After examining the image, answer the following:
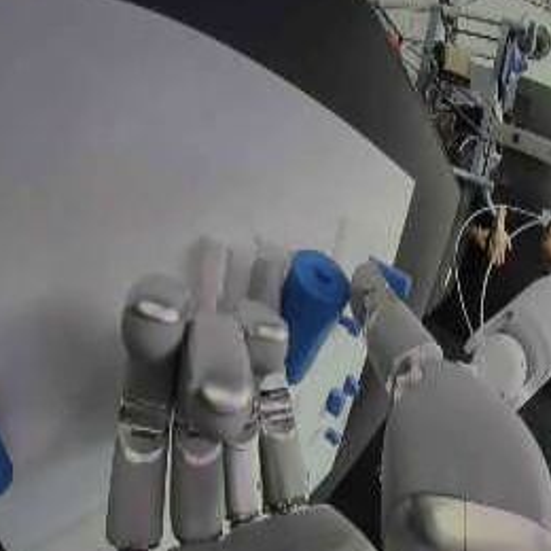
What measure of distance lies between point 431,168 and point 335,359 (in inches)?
10.31

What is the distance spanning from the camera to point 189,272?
126 millimetres

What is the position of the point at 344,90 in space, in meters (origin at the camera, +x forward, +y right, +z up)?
(0.173, 0.042, 0.098)

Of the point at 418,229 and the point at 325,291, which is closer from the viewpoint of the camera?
the point at 325,291

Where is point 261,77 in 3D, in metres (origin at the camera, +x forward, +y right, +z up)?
(0.126, -0.008, 0.075)

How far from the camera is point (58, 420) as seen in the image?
90 mm

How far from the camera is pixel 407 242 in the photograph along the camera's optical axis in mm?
368

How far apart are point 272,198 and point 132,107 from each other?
80 mm

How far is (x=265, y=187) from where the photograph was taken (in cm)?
14.7

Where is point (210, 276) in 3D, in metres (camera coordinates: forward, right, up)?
(0.134, -0.030, 0.000)

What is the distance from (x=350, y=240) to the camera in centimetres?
22.9

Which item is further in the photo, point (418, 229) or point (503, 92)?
point (503, 92)

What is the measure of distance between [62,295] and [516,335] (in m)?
0.456

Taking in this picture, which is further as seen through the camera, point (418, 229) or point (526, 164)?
point (526, 164)

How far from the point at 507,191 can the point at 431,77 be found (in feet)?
1.784

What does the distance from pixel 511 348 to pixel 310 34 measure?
36.1 cm

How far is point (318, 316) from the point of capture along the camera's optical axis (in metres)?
0.147

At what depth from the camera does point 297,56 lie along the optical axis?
5.39 inches

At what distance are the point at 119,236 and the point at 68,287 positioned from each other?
23 mm

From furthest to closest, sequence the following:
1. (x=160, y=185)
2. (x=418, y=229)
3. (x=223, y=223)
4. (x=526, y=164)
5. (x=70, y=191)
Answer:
1. (x=526, y=164)
2. (x=418, y=229)
3. (x=223, y=223)
4. (x=160, y=185)
5. (x=70, y=191)

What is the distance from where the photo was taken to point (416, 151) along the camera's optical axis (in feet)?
0.982

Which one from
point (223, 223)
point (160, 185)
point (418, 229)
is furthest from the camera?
point (418, 229)

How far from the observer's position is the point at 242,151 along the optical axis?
130 millimetres
